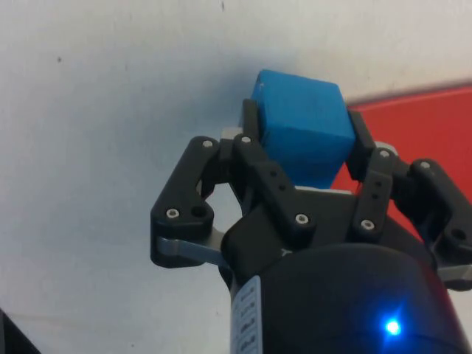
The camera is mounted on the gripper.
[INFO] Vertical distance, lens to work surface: 27 centimeters
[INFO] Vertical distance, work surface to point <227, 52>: 0 centimeters
